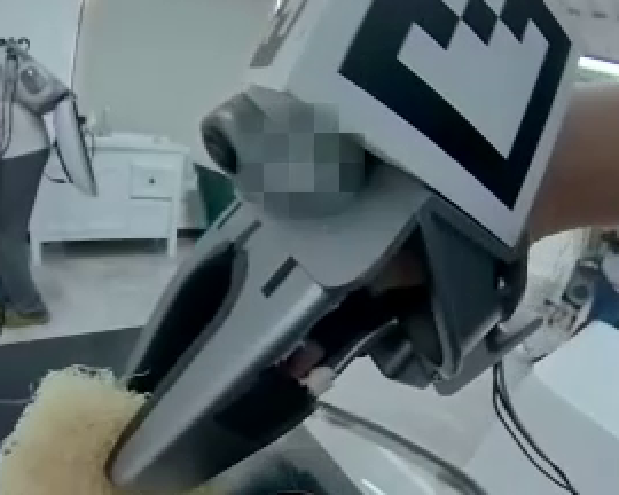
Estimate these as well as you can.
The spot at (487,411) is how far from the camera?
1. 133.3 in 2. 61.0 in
2
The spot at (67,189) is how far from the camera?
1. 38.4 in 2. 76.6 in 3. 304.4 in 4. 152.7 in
2
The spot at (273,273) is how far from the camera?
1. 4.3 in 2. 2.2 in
1
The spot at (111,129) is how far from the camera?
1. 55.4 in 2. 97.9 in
2
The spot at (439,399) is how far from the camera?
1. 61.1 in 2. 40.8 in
1
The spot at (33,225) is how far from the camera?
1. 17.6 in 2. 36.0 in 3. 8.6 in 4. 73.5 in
4
